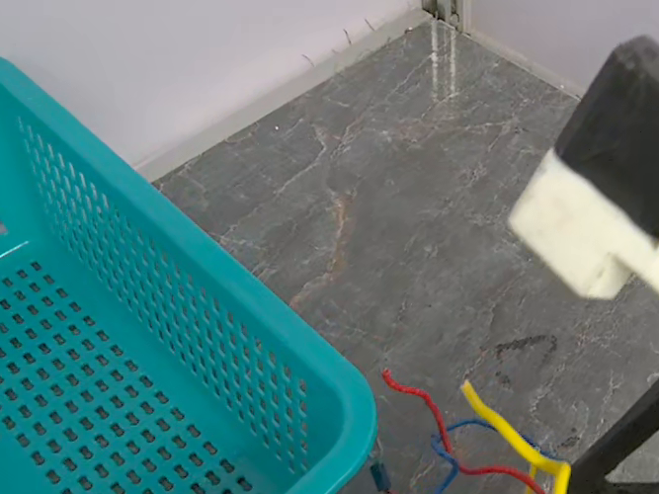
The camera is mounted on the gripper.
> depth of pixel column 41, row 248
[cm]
51.2 cm
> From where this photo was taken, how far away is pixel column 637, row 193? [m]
0.123 m
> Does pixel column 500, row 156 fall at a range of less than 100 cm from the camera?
Yep
